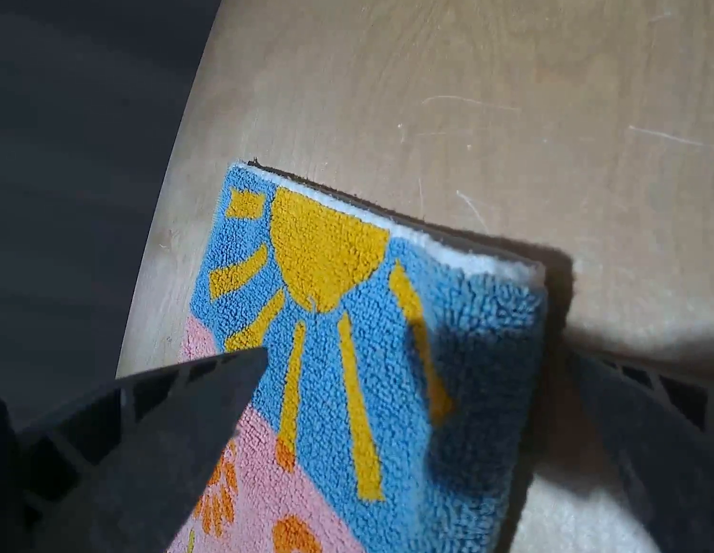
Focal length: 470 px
At what distance from the camera does the surface at <672, 423> appear?
A) 1.3 inches B) 2.7 inches
B

In terms of depth, which comes first from the camera: the surface at <83, 435> or the surface at <283, 116>?
A) the surface at <83, 435> B) the surface at <283, 116>
A

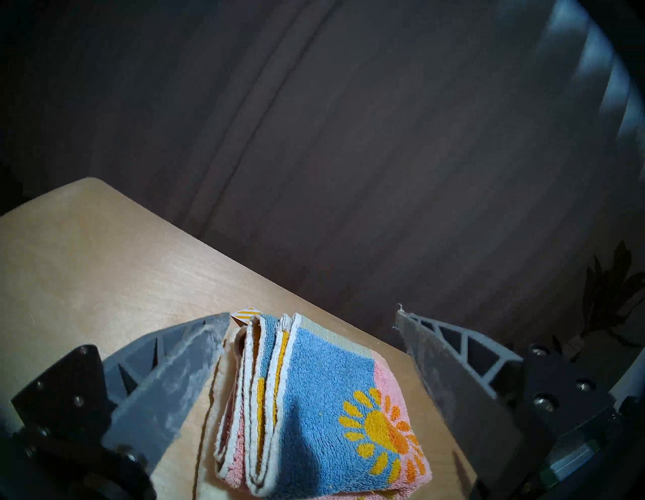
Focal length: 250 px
At what distance from the camera does the surface at <344, 11> appear?
A) 24.8 inches B) 15.3 inches C) 40.3 inches
A

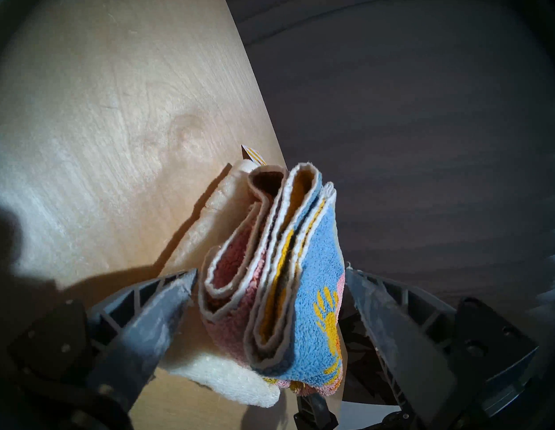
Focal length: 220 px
At what distance from the camera does the surface at <112, 265> appear?
A) 4.5 inches B) 1.3 inches C) 8.4 inches D) 2.4 inches
A

